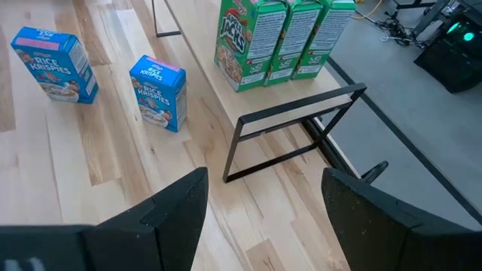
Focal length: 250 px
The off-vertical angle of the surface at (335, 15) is 1 degree.
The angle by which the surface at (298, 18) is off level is 87 degrees.
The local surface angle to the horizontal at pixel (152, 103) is 88 degrees.
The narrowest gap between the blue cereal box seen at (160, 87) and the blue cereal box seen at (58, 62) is 9 centimetres.
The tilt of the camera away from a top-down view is 34 degrees.
